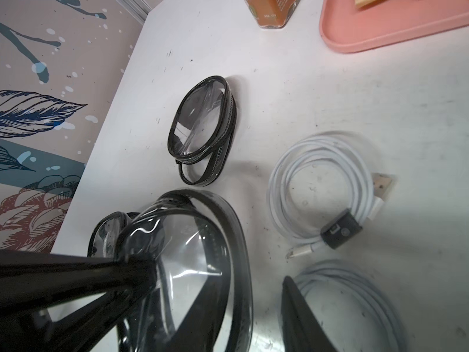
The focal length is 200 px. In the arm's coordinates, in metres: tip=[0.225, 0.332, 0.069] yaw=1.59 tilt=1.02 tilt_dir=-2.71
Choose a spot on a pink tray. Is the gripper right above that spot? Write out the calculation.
Pink tray: pixel (387, 22)
Where the gripper would land: (294, 282)
Offset right in the image ~ 0.097 m
Offset up in the image ~ 0.171 m
Image right, in the arm's axes = (cos(yaw), sin(yaw)) = (cos(1.59), sin(1.59)) = (-0.019, 1.000)
Image up, in the arm's axes = (-sin(yaw), cos(yaw)) = (-1.000, -0.019)
Move = offset right * image right + offset up * image up = 0.097 * (-0.019, 1.000) + 0.171 * (-1.000, -0.019) = (-0.173, 0.094) m
Goal = tip + move = (0.225, 0.332) + (-0.173, 0.094) = (0.052, 0.426) m
Length of the move = sqrt((-0.173)**2 + 0.094**2) = 0.197 m
Lined up (within 0.02 m)? 0.197 >= 0.02, so no
